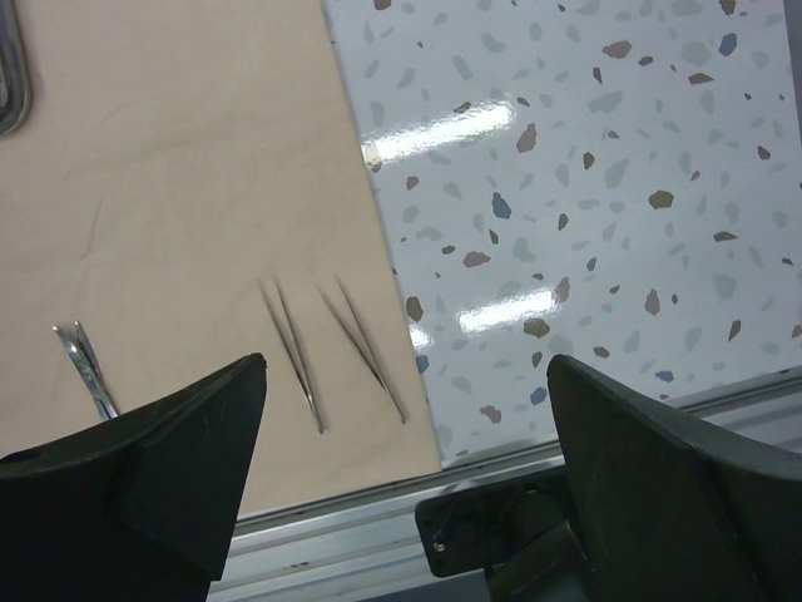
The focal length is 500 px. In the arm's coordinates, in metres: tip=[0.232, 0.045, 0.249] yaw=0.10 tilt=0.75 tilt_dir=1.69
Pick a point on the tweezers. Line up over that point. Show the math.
Tweezers: at (77, 344)
Going straight down, the gripper lands at: (414, 291)
Error right in the picture: about -0.271 m
Error up in the picture: about -0.042 m
Picture right, in the arm's axes = (cos(yaw), sin(yaw)) = (cos(0.10), sin(0.10)) = (0.995, 0.100)
Picture up, in the arm's axes = (-sin(yaw), cos(yaw)) = (-0.100, 0.995)
Move = error right * picture right + error up * picture up = -0.271 * (0.995, 0.100) + (-0.042) * (-0.100, 0.995) = (-0.265, -0.069) m
Target = tip + move = (0.232, 0.045) + (-0.265, -0.069) = (-0.033, -0.024) m
Distance to move = sqrt((-0.265)^2 + (-0.069)^2) = 0.274 m
Lined up before the move (within 0.02 m)? 0.274 >= 0.02, so no
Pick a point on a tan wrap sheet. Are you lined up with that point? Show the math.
Tan wrap sheet: at (182, 166)
Going straight down, the gripper lands at: (414, 291)
Error right in the picture: about -0.174 m
Error up in the picture: about 0.095 m
Picture right, in the arm's axes = (cos(yaw), sin(yaw)) = (cos(0.10), sin(0.10)) = (0.995, 0.100)
Picture up, in the arm's axes = (-sin(yaw), cos(yaw)) = (-0.100, 0.995)
Move = error right * picture right + error up * picture up = -0.174 * (0.995, 0.100) + 0.095 * (-0.100, 0.995) = (-0.183, 0.077) m
Target = tip + move = (0.232, 0.045) + (-0.183, 0.077) = (0.049, 0.122) m
Distance to move = sqrt((-0.183)^2 + 0.077^2) = 0.199 m
Lined up (within 0.02 m)? 0.199 >= 0.02, so no
